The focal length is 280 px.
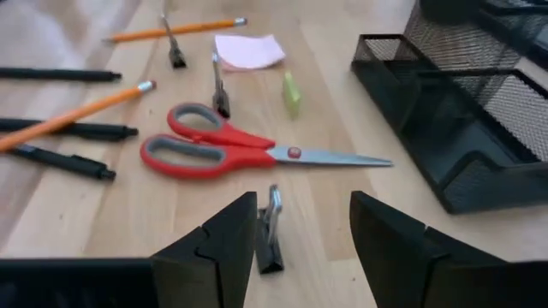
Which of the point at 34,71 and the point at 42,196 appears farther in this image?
the point at 34,71

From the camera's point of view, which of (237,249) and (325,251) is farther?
(325,251)

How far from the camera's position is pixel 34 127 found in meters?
0.202

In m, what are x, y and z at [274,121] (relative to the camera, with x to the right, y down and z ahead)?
(0.000, -0.030, 0.251)

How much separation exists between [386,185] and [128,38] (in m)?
0.341

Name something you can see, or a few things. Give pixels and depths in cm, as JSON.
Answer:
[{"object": "red-handled scissors", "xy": [231, 150], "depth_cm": 20.9}, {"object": "small black binder clip", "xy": [271, 231], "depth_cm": 16.6}]

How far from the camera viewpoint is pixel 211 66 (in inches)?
12.17

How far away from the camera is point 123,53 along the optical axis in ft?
1.041

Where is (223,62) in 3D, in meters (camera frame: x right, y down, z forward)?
(-0.058, -0.105, 0.313)

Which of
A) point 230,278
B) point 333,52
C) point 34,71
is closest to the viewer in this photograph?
point 230,278

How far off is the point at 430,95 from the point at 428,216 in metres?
0.107

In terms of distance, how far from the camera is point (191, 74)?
0.973 ft

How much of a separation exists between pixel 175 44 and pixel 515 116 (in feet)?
1.183

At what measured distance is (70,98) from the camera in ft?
0.837

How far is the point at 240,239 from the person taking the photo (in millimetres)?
76

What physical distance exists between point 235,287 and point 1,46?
0.413m

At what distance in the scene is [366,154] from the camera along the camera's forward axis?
230 mm

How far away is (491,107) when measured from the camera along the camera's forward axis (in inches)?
10.82
